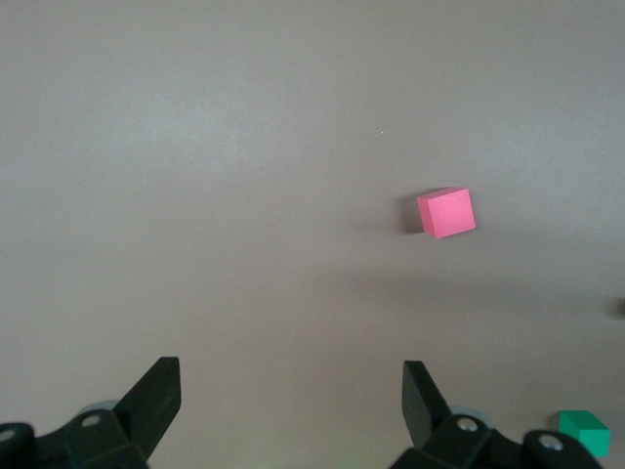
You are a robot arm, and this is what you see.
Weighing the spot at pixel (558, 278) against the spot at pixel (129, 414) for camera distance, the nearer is the spot at pixel (129, 414).
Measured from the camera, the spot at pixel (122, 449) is 8.7 centimetres away.
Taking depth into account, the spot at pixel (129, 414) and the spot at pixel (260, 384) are 58.0 centimetres apart.
